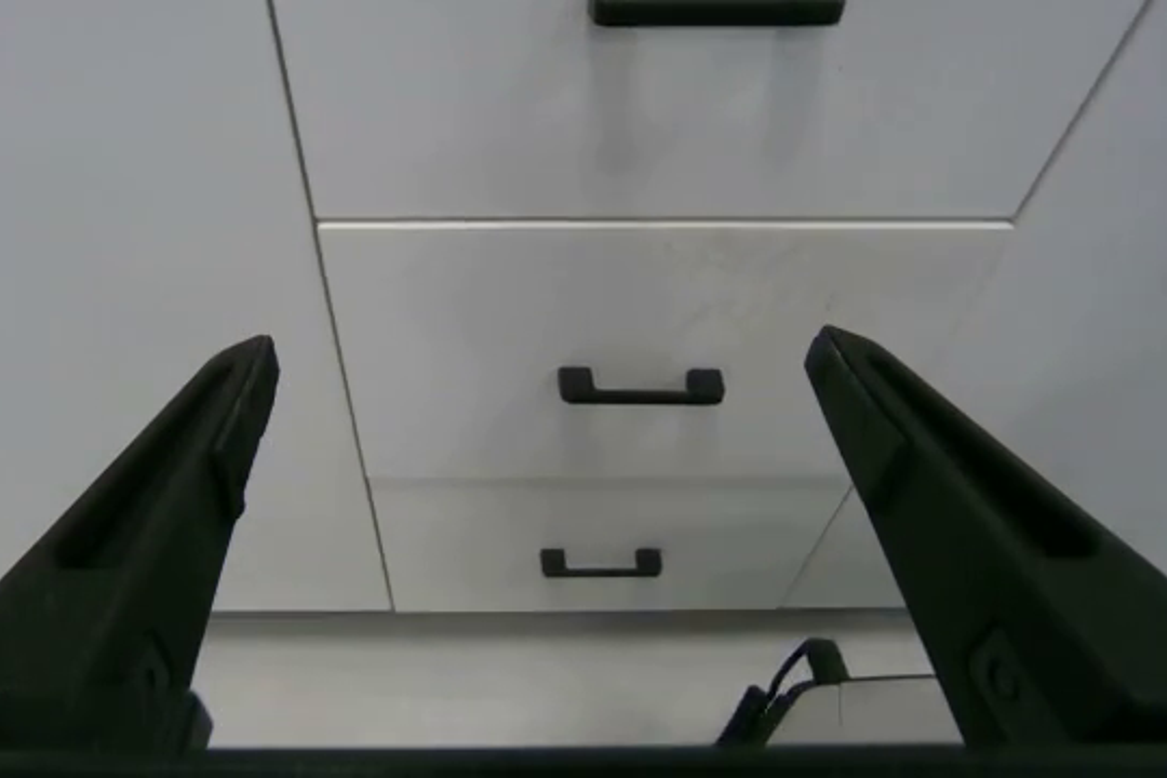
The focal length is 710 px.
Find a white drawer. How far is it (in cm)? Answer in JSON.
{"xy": [487, 109], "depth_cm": 33.1}
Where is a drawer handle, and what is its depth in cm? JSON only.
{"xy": [645, 569], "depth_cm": 61.1}
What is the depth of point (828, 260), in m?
0.39
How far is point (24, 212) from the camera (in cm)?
37.2
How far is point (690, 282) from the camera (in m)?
0.40
